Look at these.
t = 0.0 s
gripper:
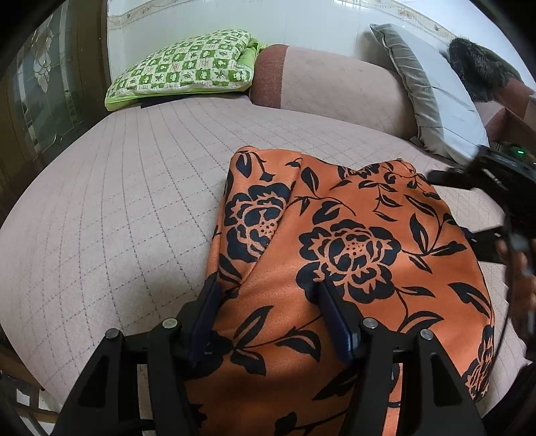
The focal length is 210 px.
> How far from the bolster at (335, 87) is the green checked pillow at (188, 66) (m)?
0.41 meters
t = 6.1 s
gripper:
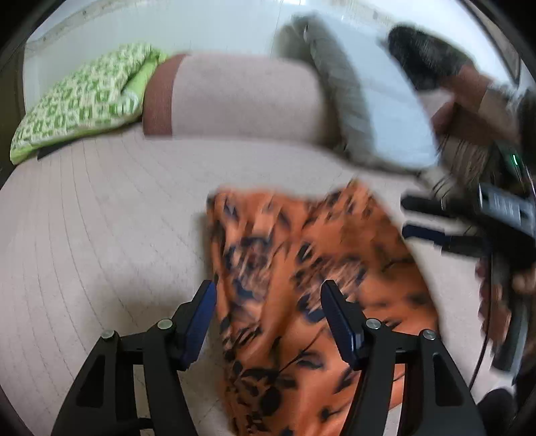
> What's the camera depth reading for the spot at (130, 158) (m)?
0.32 meters
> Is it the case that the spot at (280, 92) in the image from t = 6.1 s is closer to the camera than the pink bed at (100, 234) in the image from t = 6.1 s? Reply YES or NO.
NO
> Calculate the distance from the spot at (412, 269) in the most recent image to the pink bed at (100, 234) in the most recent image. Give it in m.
0.40 meters
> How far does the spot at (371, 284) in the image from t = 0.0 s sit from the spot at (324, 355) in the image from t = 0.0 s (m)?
0.05 meters
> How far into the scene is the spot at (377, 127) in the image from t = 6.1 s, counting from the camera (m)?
0.38 meters
